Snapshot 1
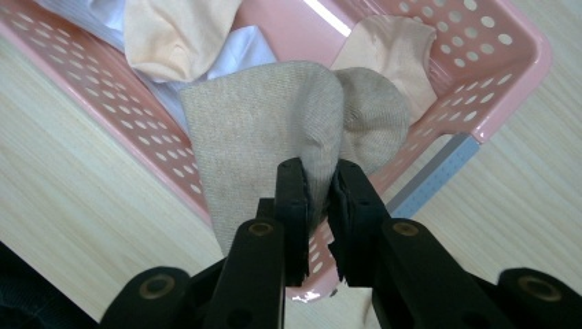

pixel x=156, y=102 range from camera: 25.4 cm
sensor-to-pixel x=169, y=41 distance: 22.7 cm
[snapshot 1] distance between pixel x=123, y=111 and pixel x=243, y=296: 19.4 cm
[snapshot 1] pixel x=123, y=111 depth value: 20.2 cm
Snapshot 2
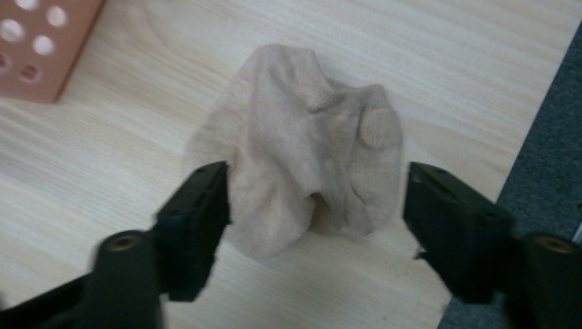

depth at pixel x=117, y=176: 16.3 cm
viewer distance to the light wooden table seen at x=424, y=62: 15.5 cm
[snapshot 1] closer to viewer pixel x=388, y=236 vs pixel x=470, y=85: pixel x=388, y=236
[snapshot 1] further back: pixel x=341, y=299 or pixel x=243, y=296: pixel x=341, y=299
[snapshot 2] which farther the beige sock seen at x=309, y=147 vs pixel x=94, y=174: pixel x=94, y=174
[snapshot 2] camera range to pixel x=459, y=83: 15.4 cm
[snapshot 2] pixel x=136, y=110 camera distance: 16.2 cm
